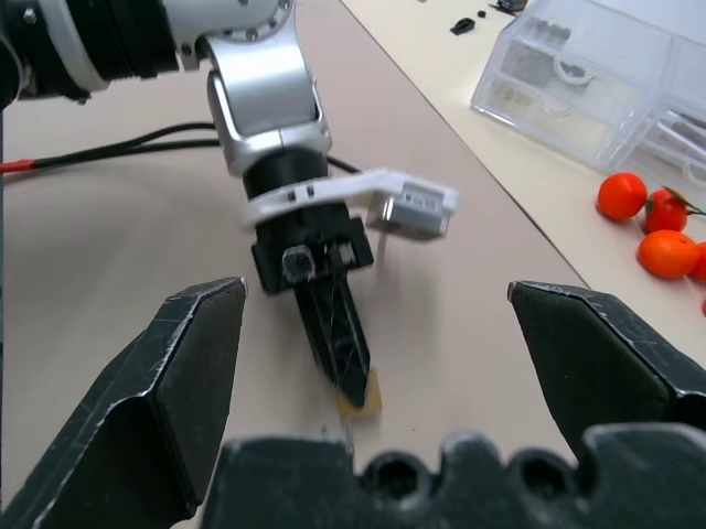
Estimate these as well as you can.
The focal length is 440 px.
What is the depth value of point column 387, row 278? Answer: 12 in.
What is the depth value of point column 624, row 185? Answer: 14 in.
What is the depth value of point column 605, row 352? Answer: 3 in.
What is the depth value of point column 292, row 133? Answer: 8 in.
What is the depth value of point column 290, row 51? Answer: 8 in.
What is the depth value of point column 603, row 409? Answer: 3 in.
